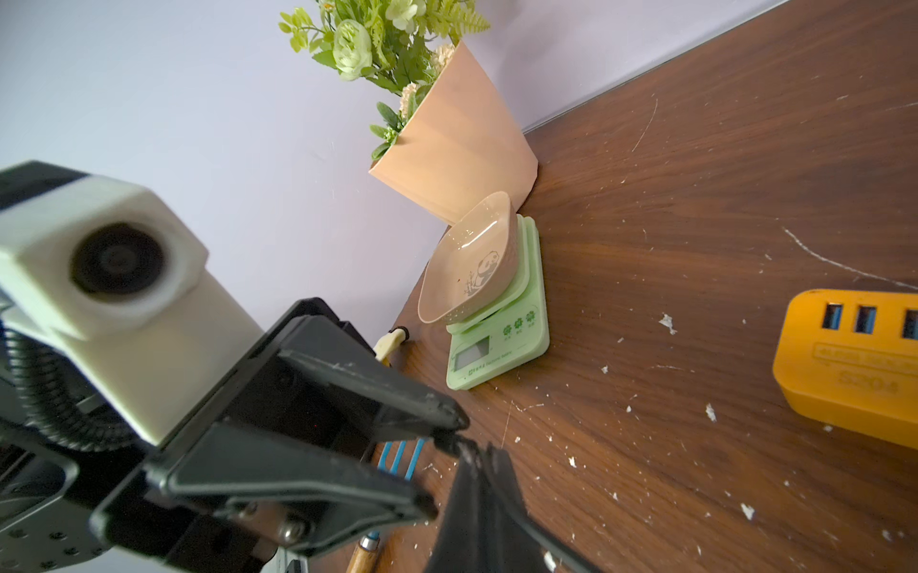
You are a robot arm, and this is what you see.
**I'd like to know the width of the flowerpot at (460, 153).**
181 millimetres.

